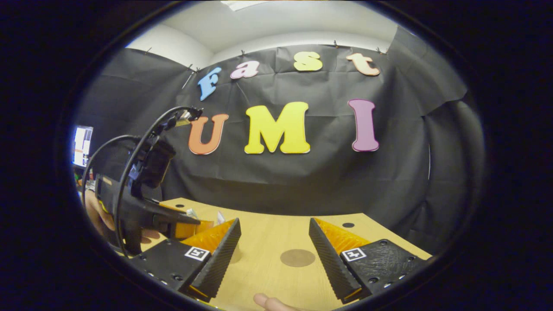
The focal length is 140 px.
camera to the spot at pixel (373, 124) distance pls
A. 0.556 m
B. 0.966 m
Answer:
A.
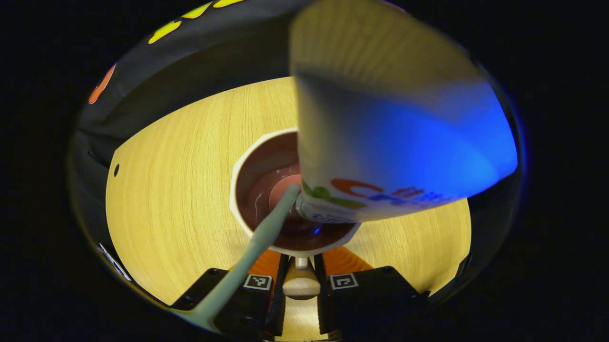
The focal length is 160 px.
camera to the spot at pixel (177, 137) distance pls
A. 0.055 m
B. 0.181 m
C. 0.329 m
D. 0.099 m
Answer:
C.
